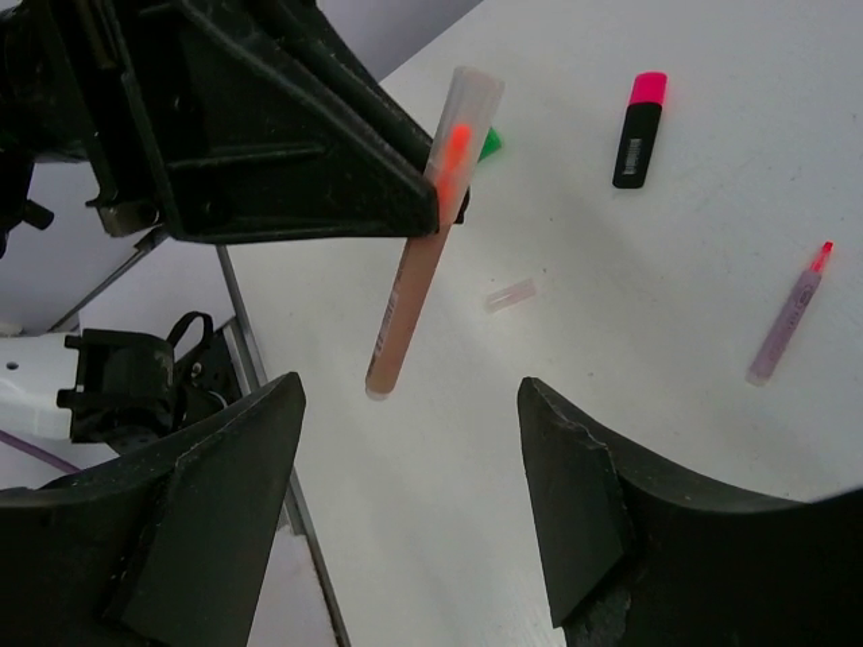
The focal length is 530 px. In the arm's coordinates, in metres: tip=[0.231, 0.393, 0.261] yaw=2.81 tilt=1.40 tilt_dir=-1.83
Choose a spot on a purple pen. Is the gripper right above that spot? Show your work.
Purple pen: at (777, 340)
Spot straight below the gripper: (573, 519)
Offset right in the image ≈ 0.139 m
Offset up in the image ≈ 0.093 m
Image right, in the arm's axes = (cos(yaw), sin(yaw)) = (cos(2.81), sin(2.81)) = (-0.946, 0.326)
Image up, in the arm's axes = (-sin(yaw), cos(yaw)) = (-0.326, -0.946)
Move = offset right × image right + offset up × image up = 0.139 × (-0.946, 0.326) + 0.093 × (-0.326, -0.946) = (-0.162, -0.043) m
New position = tip + move = (0.231, 0.393) + (-0.162, -0.043) = (0.069, 0.350) m
Distance to move = √((-0.162)² + (-0.043)²) = 0.168 m
Lined up (within 0.02 m)? 0.168 ≥ 0.02, so no
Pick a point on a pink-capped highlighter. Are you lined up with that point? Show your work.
Pink-capped highlighter: at (649, 88)
Spot straight below the gripper: (573, 519)
Offset right in the image ≈ 0.108 m
Offset up in the image ≈ 0.323 m
Image right, in the arm's axes = (cos(yaw), sin(yaw)) = (cos(2.81), sin(2.81)) = (-0.946, 0.326)
Image up, in the arm's axes = (-sin(yaw), cos(yaw)) = (-0.326, -0.946)
Move = offset right × image right + offset up × image up = 0.108 × (-0.946, 0.326) + 0.323 × (-0.326, -0.946) = (-0.207, -0.270) m
New position = tip + move = (0.231, 0.393) + (-0.207, -0.270) = (0.024, 0.123) m
Distance to move = √((-0.207)² + (-0.270)²) = 0.340 m
Lined up (within 0.02 m)? 0.340 ≥ 0.02, so no
